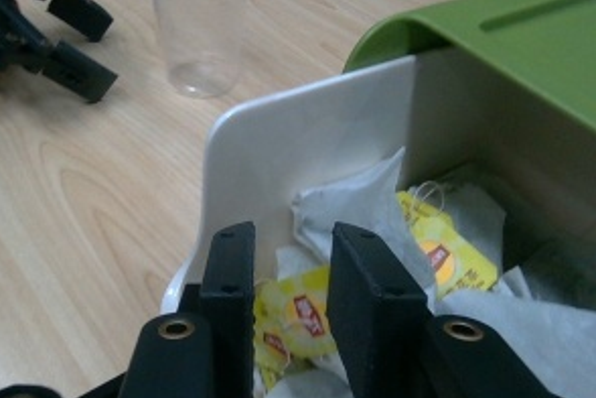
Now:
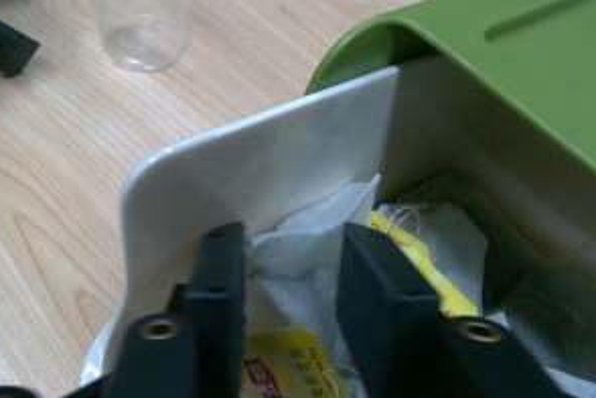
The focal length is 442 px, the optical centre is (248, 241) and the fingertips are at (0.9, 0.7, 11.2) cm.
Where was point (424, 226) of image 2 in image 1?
[448, 201]
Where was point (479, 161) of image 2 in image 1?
[497, 150]
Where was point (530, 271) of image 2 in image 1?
[546, 242]
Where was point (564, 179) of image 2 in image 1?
[574, 162]
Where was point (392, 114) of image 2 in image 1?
[413, 98]
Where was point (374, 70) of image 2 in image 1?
[395, 57]
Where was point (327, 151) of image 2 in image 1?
[360, 128]
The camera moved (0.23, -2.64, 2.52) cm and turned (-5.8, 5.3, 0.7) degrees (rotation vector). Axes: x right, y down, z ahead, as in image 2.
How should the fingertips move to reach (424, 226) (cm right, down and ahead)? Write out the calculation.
In image 1: (448, 201)
Lens distortion: small
Corrected for the turn = (448, 201) rotated by (5.8, -5.3, -0.7) degrees = (402, 155)
Shift in y = 155 − 226 = -71 px
Pixels from centre = 155 − 241 = -86 px
Depth = (focal length × move down − pixels from centre × move ahead) / shift = (442 × (-2.64) − (-86) × 2.52) / (-71) = (-1166.88 − (-216.72)) / (-71) = -950.16 / (-71) = 13.4 cm
Right of the camera = (x − centre x) × depth / focal length = (424 − 248) × 13.4 / 442 = 5.3 cm
Down from the camera = (y − centre y) × depth / focal length = (226 − 241) × 13.4 / 442 = -0.5 cm
Offset = (right, down, depth) − fingertips = (5.3, -0.5, 13.4) − (0.9, 0.7, 11.2) = (4.4, -1.2, 2.2) cm
Is that point where the fingertips would close? no
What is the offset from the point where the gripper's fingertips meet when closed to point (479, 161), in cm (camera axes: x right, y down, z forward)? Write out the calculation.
In image 1: (497, 150)
Lens distortion: small
Corrected for the turn = (497, 150) rotated by (5.8, -5.3, -0.7) degrees = (450, 105)
Shift in y = 105 − 161 = -56 px
Pixels from centre = 105 − 241 = -136 px
Depth = (focal length × move down − pixels from centre × move ahead) / shift = (442 × (-2.64) − (-136) × 2.52) / (-56) = (-1166.88 − (-342.72)) / (-56) = -824.16 / (-56) = 14.7 cm
Right of the camera = (x − centre x) × depth / focal length = (479 − 248) × 14.7 / 442 = 7.7 cm
Down from the camera = (y − centre y) × depth / focal length = (161 − 241) × 14.7 / 442 = -2.7 cm
Offset = (right, down, depth) − fingertips = (7.7, -2.7, 14.7) − (0.9, 0.7, 11.2) = (6.8, -3.4, 3.5) cm
Is that point where the fingertips would close? no
